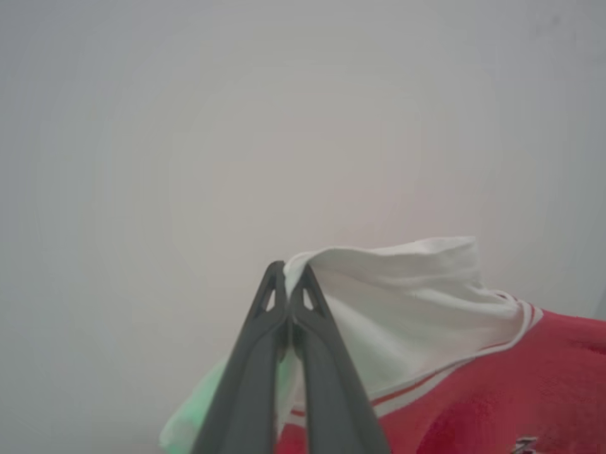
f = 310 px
Please tell me the depth of the point at (67, 401) as seen from the camera.
(A) 29.2 centimetres (B) 56.8 centimetres

A

Please tell me the depth of the point at (50, 305) as seen from the camera.
(A) 8.0 centimetres (B) 31.2 centimetres (C) 15.8 centimetres (D) 61.7 centimetres

B

Please tell me the depth of the point at (23, 261) as seen from the camera.
(A) 14.8 centimetres (B) 30.3 centimetres

B

Please tell me the depth of the point at (33, 243) as seen from the camera.
(A) 42.8 centimetres (B) 30.5 centimetres

B

Please tell me the depth of the point at (205, 129) as seen from the camera.
(A) 15.9 centimetres (B) 33.0 centimetres (C) 7.6 centimetres (D) 68.5 centimetres

B

